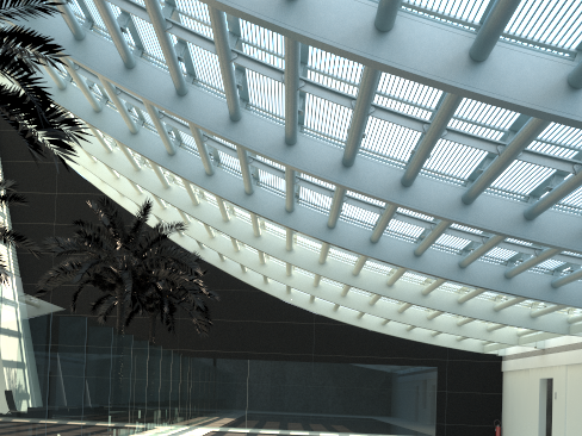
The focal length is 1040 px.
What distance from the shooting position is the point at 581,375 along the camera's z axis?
30097 mm

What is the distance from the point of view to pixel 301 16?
34.8 feet

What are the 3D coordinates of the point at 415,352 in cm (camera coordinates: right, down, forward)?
(480, 523, 4076)

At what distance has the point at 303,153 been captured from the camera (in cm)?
1661

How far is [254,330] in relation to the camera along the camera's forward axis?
1610 inches

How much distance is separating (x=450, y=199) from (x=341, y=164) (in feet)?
5.72

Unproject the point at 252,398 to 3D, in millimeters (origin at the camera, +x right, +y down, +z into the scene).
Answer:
(-1454, 6861, 39158)

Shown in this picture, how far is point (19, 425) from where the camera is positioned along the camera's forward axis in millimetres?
13916

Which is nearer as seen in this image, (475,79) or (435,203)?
(475,79)

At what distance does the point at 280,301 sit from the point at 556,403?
40.5 feet

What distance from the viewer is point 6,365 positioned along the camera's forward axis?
521 inches

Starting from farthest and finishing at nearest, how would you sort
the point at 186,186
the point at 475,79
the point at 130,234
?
the point at 130,234
the point at 186,186
the point at 475,79

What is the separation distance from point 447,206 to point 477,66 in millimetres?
6125

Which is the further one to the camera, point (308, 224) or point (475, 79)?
point (308, 224)

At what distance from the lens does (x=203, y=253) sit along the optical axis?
40862 millimetres

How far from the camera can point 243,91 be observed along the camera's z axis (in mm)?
16338

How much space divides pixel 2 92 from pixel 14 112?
40.9 inches

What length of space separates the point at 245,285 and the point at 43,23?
25007 millimetres

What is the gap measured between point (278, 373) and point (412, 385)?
197 inches

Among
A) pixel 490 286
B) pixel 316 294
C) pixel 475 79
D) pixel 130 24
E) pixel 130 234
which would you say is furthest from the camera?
pixel 316 294

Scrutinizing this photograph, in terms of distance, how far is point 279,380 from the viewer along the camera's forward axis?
39265 mm

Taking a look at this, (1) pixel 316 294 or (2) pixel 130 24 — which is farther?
(1) pixel 316 294

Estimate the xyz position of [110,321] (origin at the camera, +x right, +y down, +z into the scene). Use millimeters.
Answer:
(-7201, 4098, 40920)
